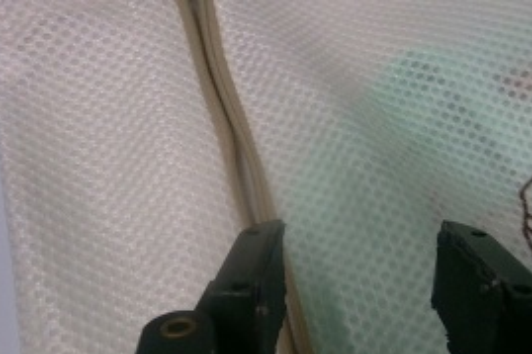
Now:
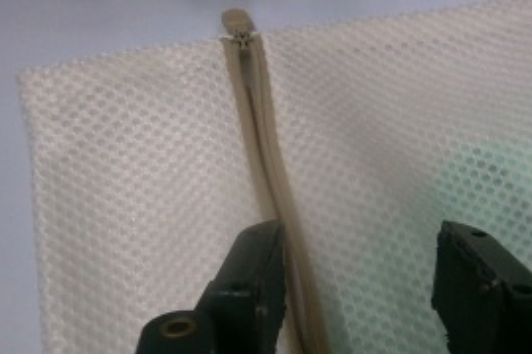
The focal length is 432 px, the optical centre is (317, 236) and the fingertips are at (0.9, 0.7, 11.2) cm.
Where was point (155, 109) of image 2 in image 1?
[106, 32]
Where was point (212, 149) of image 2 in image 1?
[163, 65]
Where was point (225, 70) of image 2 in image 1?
out of view
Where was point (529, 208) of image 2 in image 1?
[460, 100]
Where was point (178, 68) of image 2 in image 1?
out of view
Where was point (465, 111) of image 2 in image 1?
[398, 18]
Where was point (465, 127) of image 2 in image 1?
[399, 33]
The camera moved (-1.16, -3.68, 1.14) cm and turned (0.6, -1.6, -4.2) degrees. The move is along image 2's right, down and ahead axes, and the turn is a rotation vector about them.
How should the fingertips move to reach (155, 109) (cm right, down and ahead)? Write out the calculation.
Same point in image 1: (106, 32)
Lens distortion: small
Corrected for the turn = (106, 32) rotated by (-0.6, 1.6, 4.2) degrees = (137, 26)
Shift in y = 26 - 109 = -83 px
Pixels from centre = 26 - 236 = -210 px
Depth = (focal length · move down - pixels from centre · move ahead) / shift = (432 · (-3.68) - (-210) · 1.14) / (-83) = (-1589.76 - (-239.4)) / (-83) = -1350.36 / (-83) = 16.3 cm
Right of the camera = (x - centre x) · depth / focal length = (155 - 317) · 16.3 / 432 = -6.1 cm
Down from the camera = (y - centre y) · depth / focal length = (109 - 236) · 16.3 / 432 = -4.8 cm
Offset = (right, down, depth) - fingertips = (-6.1, -4.8, 16.3) - (0.9, 0.7, 11.2) = (-7.0, -5.5, 5.1) cm
Between the fingers? no
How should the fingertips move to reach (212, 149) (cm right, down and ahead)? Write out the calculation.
Same point in image 1: (163, 65)
Lens distortion: small
Corrected for the turn = (163, 65) rotated by (-0.6, 1.6, 4.2) degrees = (190, 62)
Shift in y = 62 - 149 = -87 px
Pixels from centre = 62 - 236 = -174 px
Depth = (focal length · move down - pixels from centre · move ahead) / shift = (432 · (-3.68) - (-174) · 1.14) / (-87) = (-1589.76 - (-198.36)) / (-87) = -1391.4 / (-87) = 16.0 cm
Right of the camera = (x - centre x) · depth / focal length = (212 - 317) · 16.0 / 432 = -3.9 cm
Down from the camera = (y - centre y) · depth / focal length = (149 - 236) · 16.0 / 432 = -3.2 cm
Offset = (right, down, depth) - fingertips = (-3.9, -3.2, 16.0) - (0.9, 0.7, 11.2) = (-4.8, -3.9, 4.8) cm
Between the fingers? no
